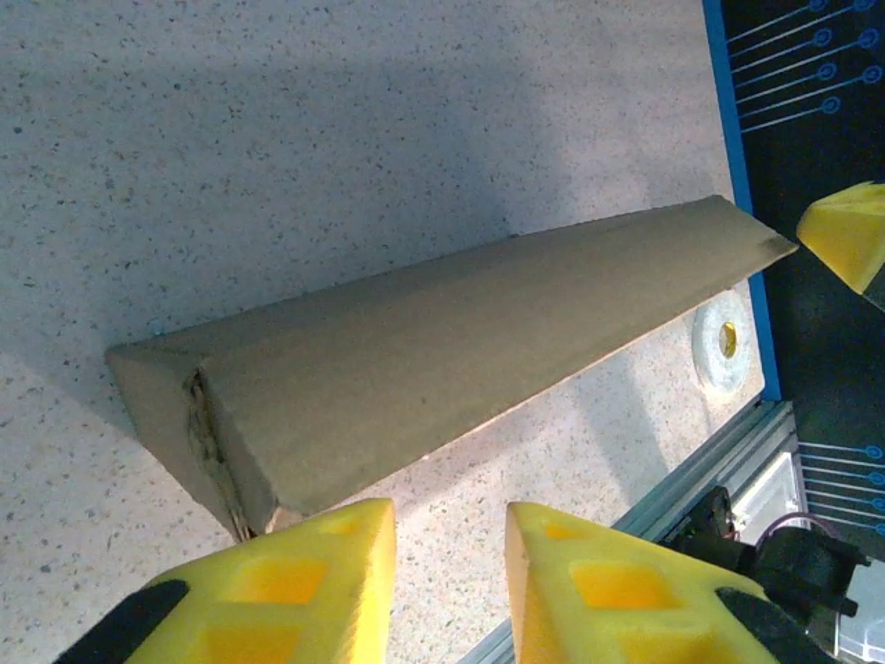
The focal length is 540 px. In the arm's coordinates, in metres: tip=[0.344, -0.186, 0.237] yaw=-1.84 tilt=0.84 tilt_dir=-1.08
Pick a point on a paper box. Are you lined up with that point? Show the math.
Paper box: at (457, 346)
Going straight down, the gripper lands at: (368, 498)
Error right in the picture ≈ 0.035 m
Error up in the picture ≈ 0.035 m
Picture right, in the arm's axes = (cos(yaw), sin(yaw)) = (cos(-1.84), sin(-1.84)) = (-0.266, -0.964)
Picture up, in the arm's axes = (-sin(yaw), cos(yaw)) = (0.964, -0.266)
Move = error right × picture right + error up × picture up = 0.035 × (-0.266, -0.964) + 0.035 × (0.964, -0.266) = (0.024, -0.043) m
New position = tip + move = (0.344, -0.186) + (0.024, -0.043) = (0.368, -0.229) m
Distance to move = √(0.024² + (-0.043)²) = 0.049 m
Lined up (within 0.02 m)? 0.049 ≥ 0.02, so no
